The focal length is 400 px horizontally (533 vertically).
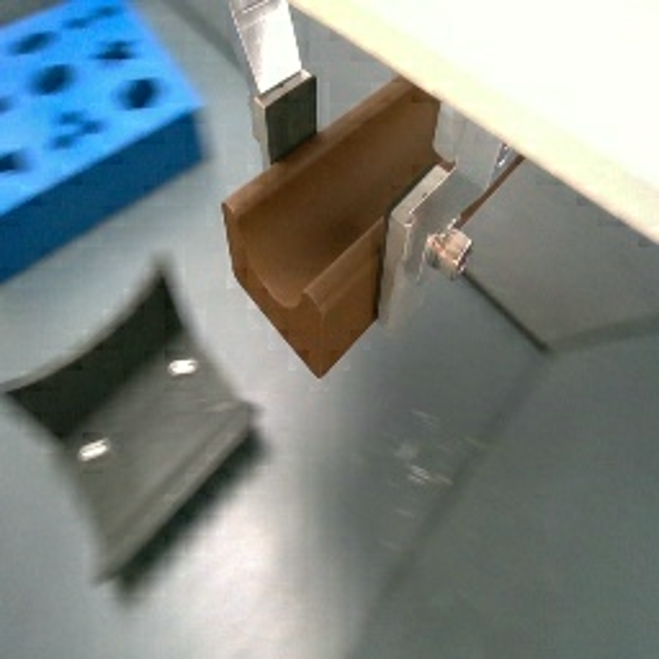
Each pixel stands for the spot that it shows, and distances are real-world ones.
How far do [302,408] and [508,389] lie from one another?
0.165 metres

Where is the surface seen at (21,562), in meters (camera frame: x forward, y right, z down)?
(0.269, -0.203, 0.118)

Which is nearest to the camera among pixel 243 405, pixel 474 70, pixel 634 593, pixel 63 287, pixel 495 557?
pixel 474 70

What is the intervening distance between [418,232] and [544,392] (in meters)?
0.246

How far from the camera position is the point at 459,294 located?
1.173 ft

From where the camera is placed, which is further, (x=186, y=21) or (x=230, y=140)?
(x=186, y=21)

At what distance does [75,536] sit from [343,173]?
0.873ft

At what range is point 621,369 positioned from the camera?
0.900 feet

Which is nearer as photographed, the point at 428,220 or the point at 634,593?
the point at 428,220

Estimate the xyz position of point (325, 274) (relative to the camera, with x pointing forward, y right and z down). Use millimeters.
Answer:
(111, 1, -11)

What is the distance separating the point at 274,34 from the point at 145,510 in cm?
23.4

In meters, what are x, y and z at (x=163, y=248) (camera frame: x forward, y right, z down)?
(0.381, -0.151, -0.058)

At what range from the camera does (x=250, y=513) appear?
28.2 cm

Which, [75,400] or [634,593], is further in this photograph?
[75,400]

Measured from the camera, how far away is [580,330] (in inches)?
12.25

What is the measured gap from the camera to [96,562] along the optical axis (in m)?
0.269

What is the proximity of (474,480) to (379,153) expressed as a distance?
7.76 inches

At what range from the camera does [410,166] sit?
0.505 ft

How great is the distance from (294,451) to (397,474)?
77 millimetres

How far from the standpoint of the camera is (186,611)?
10.12 inches

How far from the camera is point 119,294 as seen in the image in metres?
0.359

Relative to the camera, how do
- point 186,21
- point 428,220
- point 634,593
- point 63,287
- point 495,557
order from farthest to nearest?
1. point 186,21
2. point 63,287
3. point 495,557
4. point 634,593
5. point 428,220

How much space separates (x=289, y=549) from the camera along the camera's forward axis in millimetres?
272
